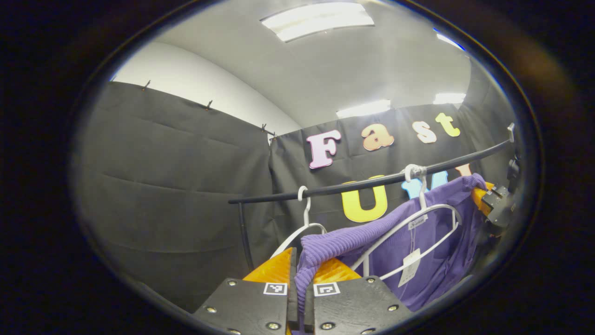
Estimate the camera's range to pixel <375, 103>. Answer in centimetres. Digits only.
228.8
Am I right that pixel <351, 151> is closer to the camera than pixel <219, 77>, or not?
yep
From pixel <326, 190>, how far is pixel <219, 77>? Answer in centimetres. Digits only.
176.0
